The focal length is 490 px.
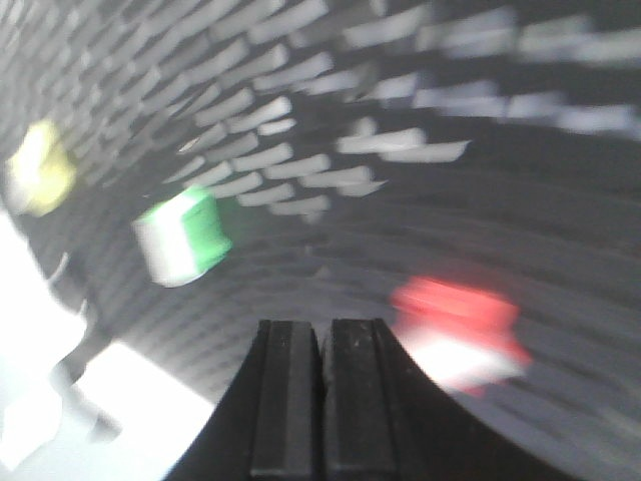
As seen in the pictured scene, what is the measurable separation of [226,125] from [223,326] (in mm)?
126

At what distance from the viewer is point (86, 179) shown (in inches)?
11.87

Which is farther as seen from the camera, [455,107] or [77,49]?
[77,49]

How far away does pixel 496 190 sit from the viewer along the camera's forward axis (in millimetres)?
162

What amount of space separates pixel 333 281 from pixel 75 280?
0.943 ft

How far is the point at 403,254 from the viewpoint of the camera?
192 mm

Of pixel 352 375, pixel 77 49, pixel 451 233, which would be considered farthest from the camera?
pixel 77 49

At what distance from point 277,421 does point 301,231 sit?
0.141 meters

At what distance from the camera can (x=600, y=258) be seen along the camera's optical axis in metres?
0.154

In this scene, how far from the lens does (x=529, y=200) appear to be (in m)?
0.158

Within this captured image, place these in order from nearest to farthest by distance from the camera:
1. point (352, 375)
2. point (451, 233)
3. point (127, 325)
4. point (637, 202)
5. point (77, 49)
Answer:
1. point (352, 375)
2. point (637, 202)
3. point (451, 233)
4. point (77, 49)
5. point (127, 325)

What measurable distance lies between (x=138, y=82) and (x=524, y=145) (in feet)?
0.550

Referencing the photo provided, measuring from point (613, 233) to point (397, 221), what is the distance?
0.069 metres

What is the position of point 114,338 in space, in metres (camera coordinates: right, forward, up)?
(-0.162, 0.397, -0.091)

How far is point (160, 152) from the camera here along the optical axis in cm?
24.0

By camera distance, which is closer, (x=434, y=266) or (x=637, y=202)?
(x=637, y=202)

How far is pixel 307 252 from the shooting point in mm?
218

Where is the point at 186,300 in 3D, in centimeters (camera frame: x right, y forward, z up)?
(-7.8, 29.5, -4.5)

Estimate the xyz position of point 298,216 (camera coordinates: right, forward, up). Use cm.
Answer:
(-0.8, 21.0, 0.3)

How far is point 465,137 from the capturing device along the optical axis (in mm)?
159

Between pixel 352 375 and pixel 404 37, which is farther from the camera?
pixel 404 37

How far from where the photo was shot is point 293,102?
185 millimetres

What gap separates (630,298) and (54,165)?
33.8cm
